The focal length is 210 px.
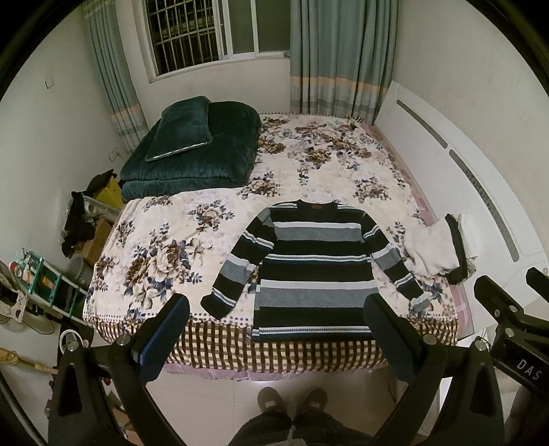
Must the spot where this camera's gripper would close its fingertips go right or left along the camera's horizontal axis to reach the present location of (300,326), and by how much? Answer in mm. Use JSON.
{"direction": "right", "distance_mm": 79}

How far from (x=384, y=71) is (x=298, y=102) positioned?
0.863 metres

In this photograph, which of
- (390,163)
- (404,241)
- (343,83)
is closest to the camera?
(404,241)

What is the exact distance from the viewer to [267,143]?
4.228 ft

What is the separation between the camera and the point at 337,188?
3.459 feet

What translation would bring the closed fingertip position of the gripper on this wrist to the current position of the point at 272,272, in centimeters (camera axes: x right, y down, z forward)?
(-1.9, 11.9, 66.0)

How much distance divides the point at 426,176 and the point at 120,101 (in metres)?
2.642

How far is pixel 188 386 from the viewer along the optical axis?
87.4cm

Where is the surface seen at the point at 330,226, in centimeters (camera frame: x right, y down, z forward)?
(23.4, -2.4, 91.8)

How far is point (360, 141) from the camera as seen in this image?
1.312 meters

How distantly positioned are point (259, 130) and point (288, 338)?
4.171 ft

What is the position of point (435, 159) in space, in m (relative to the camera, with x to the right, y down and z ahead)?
(0.951, -0.438, 0.947)

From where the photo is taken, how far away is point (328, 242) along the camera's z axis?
87.1 cm

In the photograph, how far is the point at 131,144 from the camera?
5.732ft

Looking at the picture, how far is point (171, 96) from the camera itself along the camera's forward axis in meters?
1.546

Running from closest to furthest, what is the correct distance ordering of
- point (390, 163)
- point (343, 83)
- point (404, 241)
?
1. point (404, 241)
2. point (390, 163)
3. point (343, 83)

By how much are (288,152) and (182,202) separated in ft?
2.259

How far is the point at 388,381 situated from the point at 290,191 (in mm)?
1232

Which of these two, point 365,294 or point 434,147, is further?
point 434,147

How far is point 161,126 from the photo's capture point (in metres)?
1.096

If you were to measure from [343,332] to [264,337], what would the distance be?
0.906ft

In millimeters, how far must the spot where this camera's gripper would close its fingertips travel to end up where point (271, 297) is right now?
630

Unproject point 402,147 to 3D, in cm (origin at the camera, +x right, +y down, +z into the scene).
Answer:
(91.7, -62.1, 126.1)

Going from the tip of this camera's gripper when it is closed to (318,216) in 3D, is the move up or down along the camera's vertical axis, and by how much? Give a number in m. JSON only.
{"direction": "up", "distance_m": 0.103}

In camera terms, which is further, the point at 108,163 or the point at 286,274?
the point at 108,163

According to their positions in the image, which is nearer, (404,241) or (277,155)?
(404,241)

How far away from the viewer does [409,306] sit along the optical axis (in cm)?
69.3
